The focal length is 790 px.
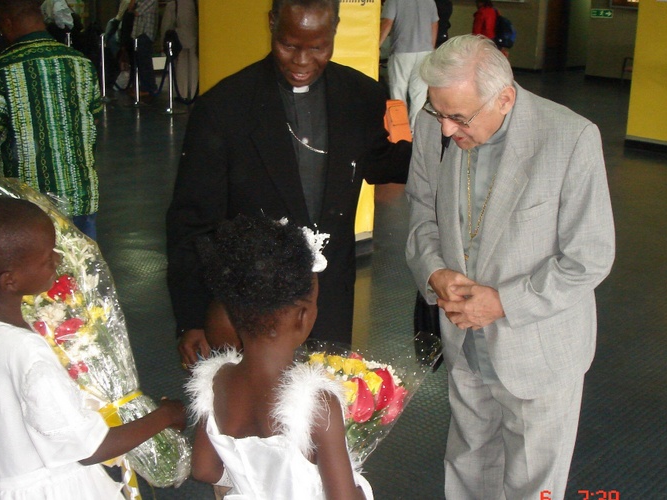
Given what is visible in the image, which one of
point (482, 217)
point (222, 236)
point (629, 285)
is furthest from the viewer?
point (629, 285)

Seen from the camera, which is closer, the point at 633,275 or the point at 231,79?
the point at 231,79

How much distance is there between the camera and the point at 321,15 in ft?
6.58

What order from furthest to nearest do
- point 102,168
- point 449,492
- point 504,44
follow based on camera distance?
1. point 504,44
2. point 102,168
3. point 449,492

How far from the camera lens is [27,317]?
1.82 m

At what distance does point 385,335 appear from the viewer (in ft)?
13.8

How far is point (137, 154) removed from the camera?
8.31 metres

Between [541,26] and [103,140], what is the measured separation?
11083mm

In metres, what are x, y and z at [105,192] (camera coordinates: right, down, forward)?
(-1.96, -0.49, 6.84)

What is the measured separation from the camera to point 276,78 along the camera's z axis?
7.18 feet

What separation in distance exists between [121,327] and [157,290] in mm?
2852

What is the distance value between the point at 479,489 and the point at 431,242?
770 millimetres

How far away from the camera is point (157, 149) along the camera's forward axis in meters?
8.58

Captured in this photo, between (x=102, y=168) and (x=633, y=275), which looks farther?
(x=102, y=168)

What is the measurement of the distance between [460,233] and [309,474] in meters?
0.83

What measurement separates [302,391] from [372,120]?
42.1 inches

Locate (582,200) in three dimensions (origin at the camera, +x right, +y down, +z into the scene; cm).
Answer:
(58, -11, 184)

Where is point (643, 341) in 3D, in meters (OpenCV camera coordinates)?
(1.62, 0.48, 4.14)

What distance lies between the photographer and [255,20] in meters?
5.00

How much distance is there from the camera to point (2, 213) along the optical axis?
1592 mm

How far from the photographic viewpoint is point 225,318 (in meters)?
1.86

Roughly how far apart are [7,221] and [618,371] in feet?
10.1

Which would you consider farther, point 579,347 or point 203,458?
point 579,347
